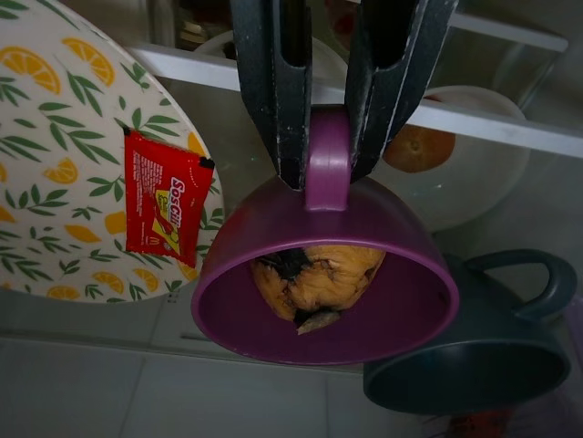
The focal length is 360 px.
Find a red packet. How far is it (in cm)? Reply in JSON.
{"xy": [168, 178], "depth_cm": 16.9}
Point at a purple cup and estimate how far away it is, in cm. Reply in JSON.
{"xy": [240, 317], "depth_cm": 16.2}
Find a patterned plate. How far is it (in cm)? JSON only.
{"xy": [71, 86], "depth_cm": 14.1}
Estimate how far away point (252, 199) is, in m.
0.125
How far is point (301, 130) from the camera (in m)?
0.078
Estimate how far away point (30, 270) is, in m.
0.237
